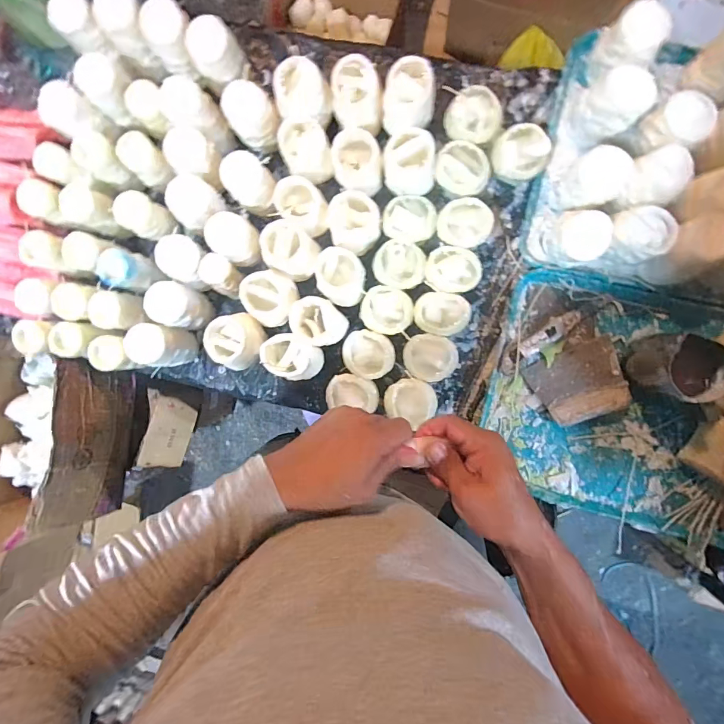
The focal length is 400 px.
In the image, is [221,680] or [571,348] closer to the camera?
[221,680]

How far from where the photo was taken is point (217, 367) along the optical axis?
0.662 m

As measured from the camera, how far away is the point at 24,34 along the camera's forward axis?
622 millimetres

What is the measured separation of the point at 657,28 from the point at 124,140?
71.0 cm

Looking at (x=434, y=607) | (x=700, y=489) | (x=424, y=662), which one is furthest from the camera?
(x=700, y=489)

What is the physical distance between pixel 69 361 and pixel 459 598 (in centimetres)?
78.4

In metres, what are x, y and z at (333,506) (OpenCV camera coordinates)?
(-0.023, 0.117, 0.321)

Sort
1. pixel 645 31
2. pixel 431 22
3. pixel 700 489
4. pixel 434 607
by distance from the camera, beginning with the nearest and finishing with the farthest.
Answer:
pixel 434 607 < pixel 645 31 < pixel 700 489 < pixel 431 22

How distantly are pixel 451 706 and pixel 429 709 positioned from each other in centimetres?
1.3

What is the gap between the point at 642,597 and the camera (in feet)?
4.150

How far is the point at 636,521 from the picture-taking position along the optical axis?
61.1 cm

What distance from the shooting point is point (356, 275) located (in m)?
0.578

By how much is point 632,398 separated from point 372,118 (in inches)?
22.46

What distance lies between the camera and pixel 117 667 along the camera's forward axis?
0.931ft

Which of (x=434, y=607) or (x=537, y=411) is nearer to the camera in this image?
(x=434, y=607)

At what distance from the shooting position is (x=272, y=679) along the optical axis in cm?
19.4

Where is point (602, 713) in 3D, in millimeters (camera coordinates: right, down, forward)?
(195, 285, 321)

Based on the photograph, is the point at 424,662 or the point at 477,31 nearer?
the point at 424,662

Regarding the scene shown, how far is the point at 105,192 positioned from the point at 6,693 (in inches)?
24.19

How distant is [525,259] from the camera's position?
60.9 centimetres

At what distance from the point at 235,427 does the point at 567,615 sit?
3.914 feet

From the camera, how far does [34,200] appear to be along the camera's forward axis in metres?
0.588

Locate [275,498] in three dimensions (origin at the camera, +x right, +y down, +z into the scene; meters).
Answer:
(-0.069, 0.109, 0.316)
